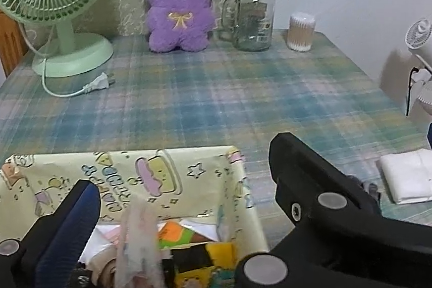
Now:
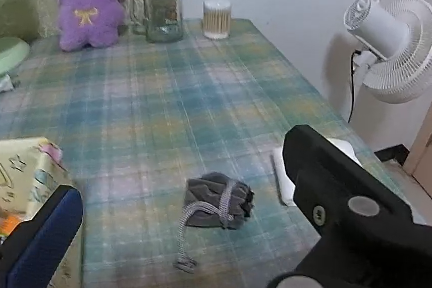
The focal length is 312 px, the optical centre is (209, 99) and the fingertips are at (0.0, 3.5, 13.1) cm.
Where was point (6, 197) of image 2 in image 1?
[166, 204]
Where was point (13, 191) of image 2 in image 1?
[178, 197]
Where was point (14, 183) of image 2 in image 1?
[184, 190]
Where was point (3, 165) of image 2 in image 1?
[179, 173]
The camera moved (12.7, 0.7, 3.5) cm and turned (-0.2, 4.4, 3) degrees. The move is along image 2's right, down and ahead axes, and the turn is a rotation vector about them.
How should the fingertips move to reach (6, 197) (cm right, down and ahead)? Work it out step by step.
In image 1: (166, 204)
Lens distortion: too large to triangulate
Depth by eye: about 22.2 cm
Right of the camera: about -18.0 cm
Down from the camera: about 8.7 cm
Offset = (right, down, depth) - fingertips = (-18.0, 8.7, 22.2) - (0.0, 3.5, 13.1) = (-18.0, 5.2, 9.1) cm
Between the fingers? no
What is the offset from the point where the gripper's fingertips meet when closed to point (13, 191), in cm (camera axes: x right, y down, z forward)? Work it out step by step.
In image 1: (178, 197)
Lens distortion: too large to triangulate
Depth by eye: about 22.1 cm
Right of the camera: about -16.9 cm
Down from the camera: about 7.9 cm
Offset = (right, down, depth) - fingertips = (-16.9, 7.9, 22.1) - (0.0, 3.5, 13.1) = (-16.9, 4.4, 9.0) cm
Between the fingers? no
